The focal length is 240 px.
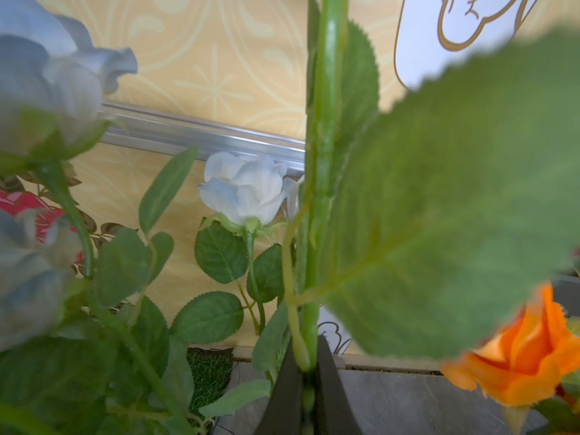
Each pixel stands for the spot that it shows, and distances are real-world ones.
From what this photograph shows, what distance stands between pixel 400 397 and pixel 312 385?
529mm

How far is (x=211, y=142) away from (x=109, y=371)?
18.7 cm

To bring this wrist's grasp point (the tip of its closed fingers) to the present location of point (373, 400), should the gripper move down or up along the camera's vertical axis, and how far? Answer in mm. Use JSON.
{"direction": "down", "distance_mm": 274}

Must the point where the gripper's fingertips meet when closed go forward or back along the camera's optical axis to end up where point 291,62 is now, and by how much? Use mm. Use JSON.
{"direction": "forward", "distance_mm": 126}

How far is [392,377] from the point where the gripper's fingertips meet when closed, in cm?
51.7

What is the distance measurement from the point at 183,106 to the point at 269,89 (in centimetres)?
8.8

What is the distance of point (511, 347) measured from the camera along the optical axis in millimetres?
102

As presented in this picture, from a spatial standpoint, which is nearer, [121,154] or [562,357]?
[562,357]

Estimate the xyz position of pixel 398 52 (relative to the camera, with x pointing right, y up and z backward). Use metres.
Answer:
(0.101, 0.143, -0.216)

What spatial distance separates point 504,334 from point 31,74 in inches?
8.05

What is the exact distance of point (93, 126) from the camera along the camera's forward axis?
0.11 metres

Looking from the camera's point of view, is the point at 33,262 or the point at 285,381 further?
the point at 33,262

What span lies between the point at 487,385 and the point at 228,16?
0.29 meters

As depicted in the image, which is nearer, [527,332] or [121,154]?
[527,332]

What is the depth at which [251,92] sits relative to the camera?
0.781ft

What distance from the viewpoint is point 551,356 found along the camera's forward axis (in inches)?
3.95

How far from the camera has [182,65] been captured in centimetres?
22.6

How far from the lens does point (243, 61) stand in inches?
8.77

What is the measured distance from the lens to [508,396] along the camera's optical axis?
10.3 cm

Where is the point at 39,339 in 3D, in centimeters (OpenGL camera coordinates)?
(-9.8, -4.5, -10.3)

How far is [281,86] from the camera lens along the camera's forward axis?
0.23 m

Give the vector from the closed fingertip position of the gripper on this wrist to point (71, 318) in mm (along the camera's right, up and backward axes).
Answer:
(-102, 6, -18)

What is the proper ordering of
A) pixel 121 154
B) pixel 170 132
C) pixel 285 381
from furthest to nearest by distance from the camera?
pixel 121 154 → pixel 170 132 → pixel 285 381

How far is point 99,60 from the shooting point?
101 mm

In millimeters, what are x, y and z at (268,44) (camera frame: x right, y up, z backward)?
(-19, 145, -215)

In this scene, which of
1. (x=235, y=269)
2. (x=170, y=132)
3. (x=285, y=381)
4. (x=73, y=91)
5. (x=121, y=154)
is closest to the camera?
(x=285, y=381)
